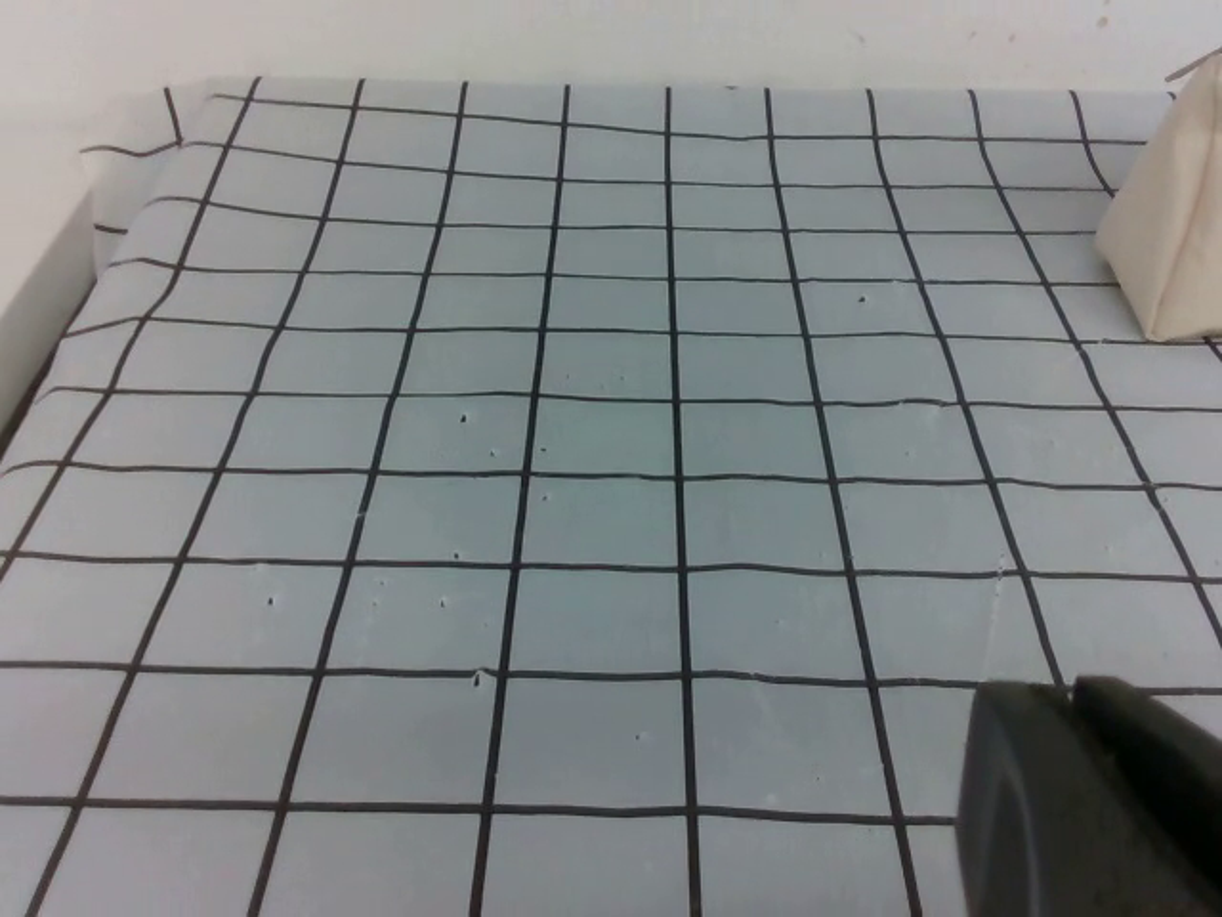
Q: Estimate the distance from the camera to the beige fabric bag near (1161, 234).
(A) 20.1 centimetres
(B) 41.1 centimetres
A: (B) 41.1 centimetres
